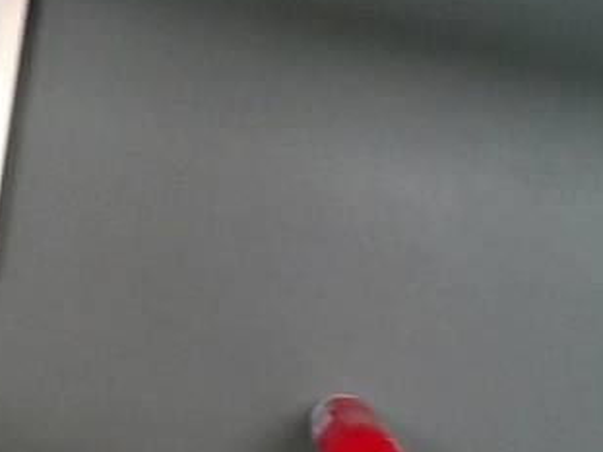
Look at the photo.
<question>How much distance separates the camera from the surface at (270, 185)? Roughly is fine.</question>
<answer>Its depth is about 594 mm.</answer>
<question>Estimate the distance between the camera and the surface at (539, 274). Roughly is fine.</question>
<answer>I'd say 614 mm.</answer>
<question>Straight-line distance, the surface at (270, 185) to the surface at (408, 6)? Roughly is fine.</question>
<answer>Around 170 mm, point to point.</answer>
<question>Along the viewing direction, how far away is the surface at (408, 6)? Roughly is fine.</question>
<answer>It's 606 mm away.</answer>
